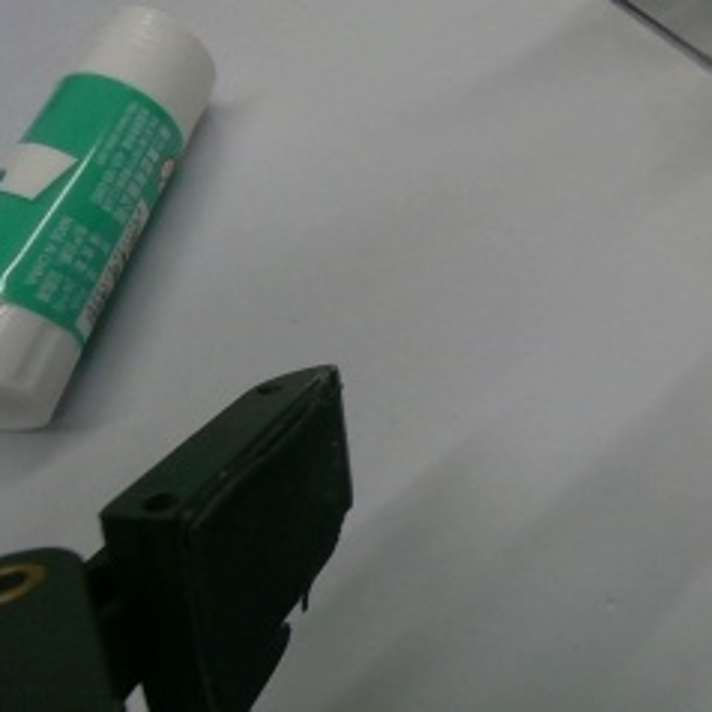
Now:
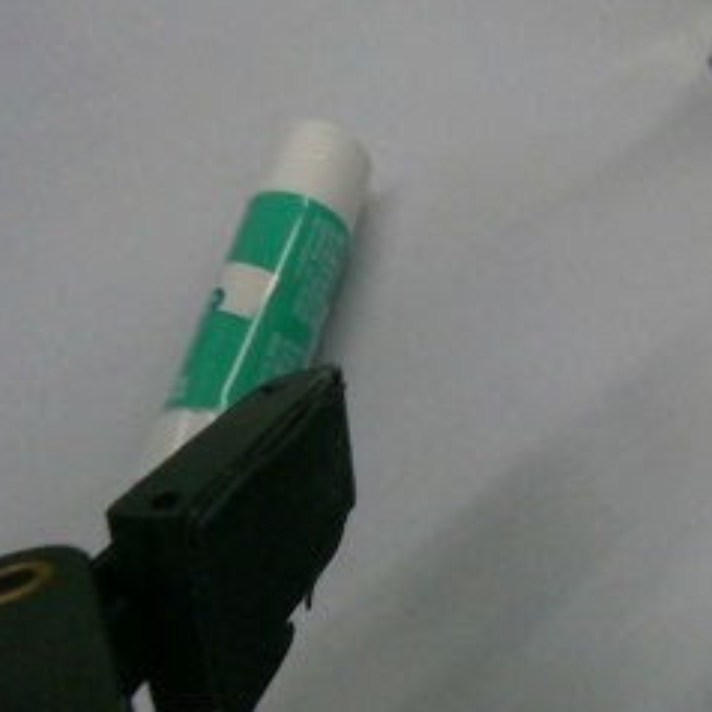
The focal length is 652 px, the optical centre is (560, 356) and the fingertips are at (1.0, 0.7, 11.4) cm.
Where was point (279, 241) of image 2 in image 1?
[92, 128]
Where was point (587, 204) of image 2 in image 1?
[459, 119]
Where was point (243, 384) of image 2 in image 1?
[26, 271]
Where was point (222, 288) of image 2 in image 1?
[7, 168]
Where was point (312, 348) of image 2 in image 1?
[123, 245]
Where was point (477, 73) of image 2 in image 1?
out of view
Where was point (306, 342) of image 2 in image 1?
[112, 235]
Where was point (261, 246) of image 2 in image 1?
[68, 130]
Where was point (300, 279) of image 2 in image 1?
[105, 165]
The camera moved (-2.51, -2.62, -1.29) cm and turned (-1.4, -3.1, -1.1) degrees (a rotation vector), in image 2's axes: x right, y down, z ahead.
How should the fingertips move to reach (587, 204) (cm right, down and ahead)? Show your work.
Match in image 1: (459, 119)
Lens distortion: small
Corrected for the turn = (459, 119) rotated by (1.4, 3.1, 1.1) degrees = (499, 101)
Parallax in y = 101 - 204 = -103 px
Pixels from centre = 101 - 356 = -255 px
Depth = (focal length × move down - pixels from centre × move ahead) / parallax = (652 × (-2.62) - (-255) × (-1.29)) / (-103) = (-1708.24 - 328.95) / (-103) = -2037.19 / (-103) = 19.8 cm
Right of the camera = (x - centre x) × depth / focal length = (587 - 560) × 19.8 / 652 = 0.8 cm
Down from the camera = (y - centre y) × depth / focal length = (204 - 356) × 19.8 / 652 = -4.6 cm
Offset = (right, down, depth) - fingertips = (0.8, -4.6, 19.8) - (1.0, 0.7, 11.4) = (-0.2, -5.3, 8.4) cm
If I closed now, would that point be between the fingertips? no
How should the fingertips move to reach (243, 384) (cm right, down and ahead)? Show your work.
Match in image 1: (26, 271)
Lens distortion: small
Corrected for the turn = (26, 271) rotated by (1.4, 3.1, 1.1) degrees = (83, 249)
Parallax in x = 83 - 243 = -160 px
Pixels from centre = 83 - 560 = -477 px
Depth = (focal length × move right - pixels from centre × move ahead) / parallax = (652 × (-2.51) - (-477) × (-1.29)) / (-160) = (-1636.52 - 615.33) / (-160) = -2251.85 / (-160) = 14.1 cm
Right of the camera = (x - centre x) × depth / focal length = (243 - 560) × 14.1 / 652 = -6.9 cm
Down from the camera = (y - centre y) × depth / focal length = (384 - 356) × 14.1 / 652 = 0.6 cm
Offset = (right, down, depth) - fingertips = (-6.9, 0.6, 14.1) - (1.0, 0.7, 11.4) = (-7.9, -0.1, 2.7) cm
If I closed now, would that point be between the fingertips? no
